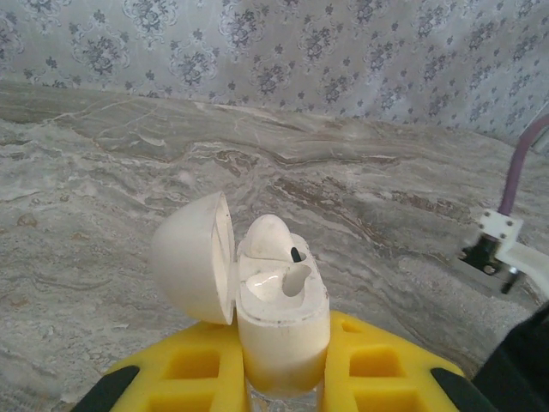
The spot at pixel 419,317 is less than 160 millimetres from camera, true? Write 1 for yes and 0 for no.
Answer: 0
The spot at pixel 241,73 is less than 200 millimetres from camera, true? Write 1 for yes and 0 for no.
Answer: 0
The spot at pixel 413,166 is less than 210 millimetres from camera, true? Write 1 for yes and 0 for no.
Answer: 0
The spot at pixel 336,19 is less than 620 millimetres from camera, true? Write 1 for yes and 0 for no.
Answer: 1
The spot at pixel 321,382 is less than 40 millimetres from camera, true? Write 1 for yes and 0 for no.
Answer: 0
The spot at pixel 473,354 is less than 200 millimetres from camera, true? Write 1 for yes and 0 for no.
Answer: 0
